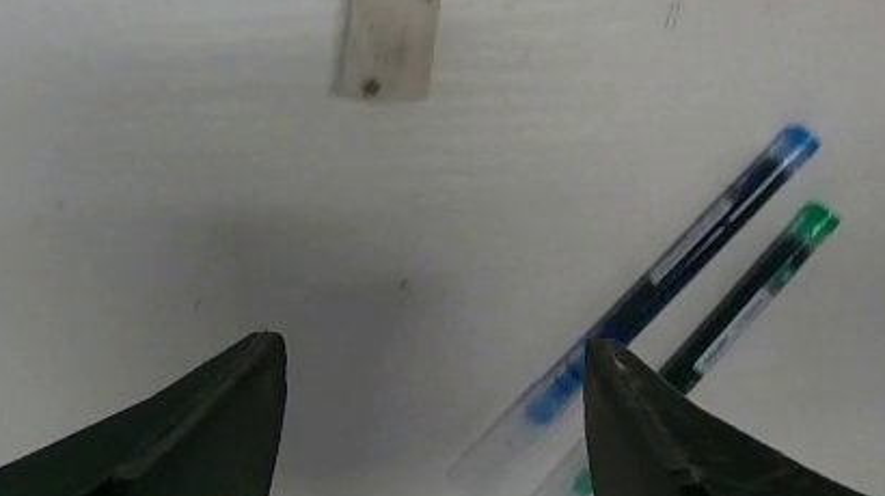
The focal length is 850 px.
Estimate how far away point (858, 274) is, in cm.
25.6
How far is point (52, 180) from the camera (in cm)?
20.6
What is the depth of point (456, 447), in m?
0.256
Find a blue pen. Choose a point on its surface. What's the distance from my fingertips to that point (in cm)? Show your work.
Where the fingertips would meet: at (430, 356), depth: about 14.9 cm
Blue pen: at (532, 419), depth: about 25.4 cm
Ahead = object depth - fingertip depth = 25.4 - 14.9 = 10.5 cm
Right of the fingertips: about 2.7 cm
Down from the fingertips: about 3.1 cm
Straight-line distance = sqrt(ahead^2 + right^2 + down^2) = sqrt(10.5^2 + 2.7^2 + 3.1^2) = 11.3 cm
